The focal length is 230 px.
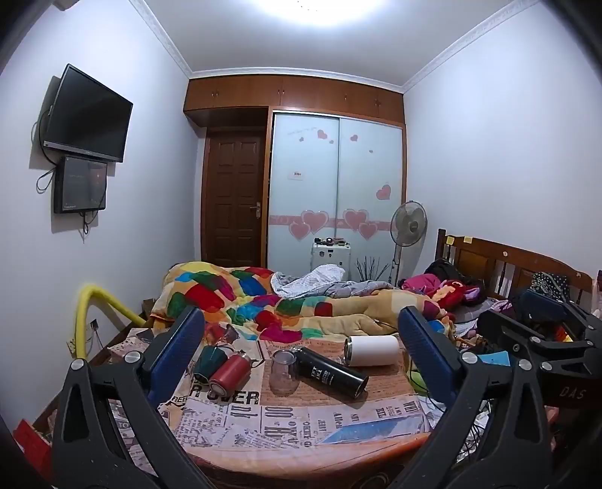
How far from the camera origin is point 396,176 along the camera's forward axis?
7.906ft

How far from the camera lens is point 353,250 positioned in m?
2.491

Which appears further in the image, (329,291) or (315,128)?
(315,128)

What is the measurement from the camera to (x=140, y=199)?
156.6 centimetres

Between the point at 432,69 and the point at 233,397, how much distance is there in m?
2.775

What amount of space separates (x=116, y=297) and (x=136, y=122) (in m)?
1.338

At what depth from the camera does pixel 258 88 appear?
212.3 centimetres

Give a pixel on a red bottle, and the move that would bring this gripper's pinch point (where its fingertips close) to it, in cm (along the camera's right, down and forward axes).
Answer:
(229, 372), offset (-16.3, 26.0, 31.7)

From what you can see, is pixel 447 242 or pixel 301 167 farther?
pixel 301 167

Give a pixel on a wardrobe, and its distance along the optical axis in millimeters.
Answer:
[334, 187], 2401 millimeters

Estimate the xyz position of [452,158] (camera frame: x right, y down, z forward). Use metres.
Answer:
(1.262, -0.702, 1.544)

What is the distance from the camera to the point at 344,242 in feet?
7.373

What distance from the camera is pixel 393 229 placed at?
1965 millimetres

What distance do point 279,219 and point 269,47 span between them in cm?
183.4

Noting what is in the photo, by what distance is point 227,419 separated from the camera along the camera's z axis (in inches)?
14.05

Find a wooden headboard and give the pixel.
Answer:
(507, 263)

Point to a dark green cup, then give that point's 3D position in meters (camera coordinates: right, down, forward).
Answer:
(207, 361), at (-0.224, 0.282, 0.465)

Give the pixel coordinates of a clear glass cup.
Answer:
(284, 371)

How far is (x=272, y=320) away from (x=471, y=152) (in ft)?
5.768

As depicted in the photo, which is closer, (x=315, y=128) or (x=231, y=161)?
(x=315, y=128)

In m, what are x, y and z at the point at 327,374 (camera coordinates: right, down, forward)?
(0.059, 0.301, 0.462)

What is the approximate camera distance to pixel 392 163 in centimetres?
238.6

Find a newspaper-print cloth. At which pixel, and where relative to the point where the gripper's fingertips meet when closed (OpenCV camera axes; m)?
(271, 421), offset (-0.061, 0.331, 0.237)
